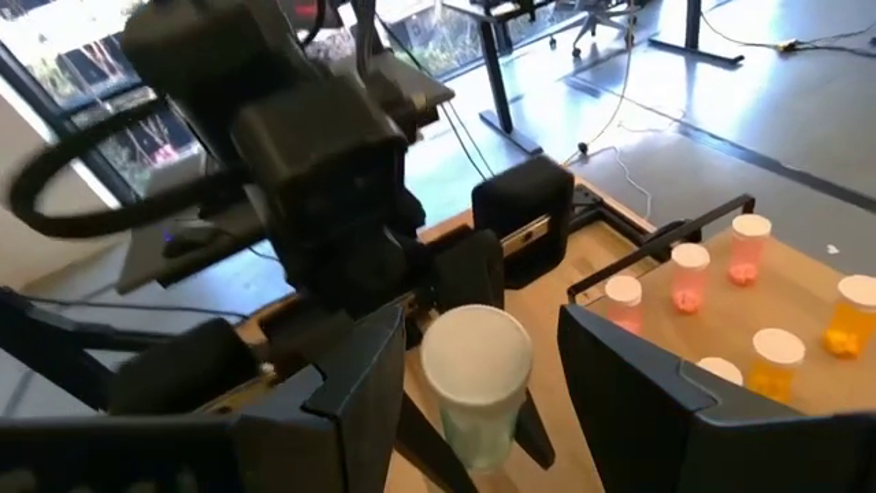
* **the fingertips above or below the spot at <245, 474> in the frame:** above
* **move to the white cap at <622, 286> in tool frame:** right by 12.4 cm, down by 9.3 cm and forward by 21.4 cm
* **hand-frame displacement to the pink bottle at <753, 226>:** right by 23.2 cm, down by 5.1 cm and forward by 23.7 cm
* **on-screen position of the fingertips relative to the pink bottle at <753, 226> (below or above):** below
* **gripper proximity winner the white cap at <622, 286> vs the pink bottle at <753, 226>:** the white cap
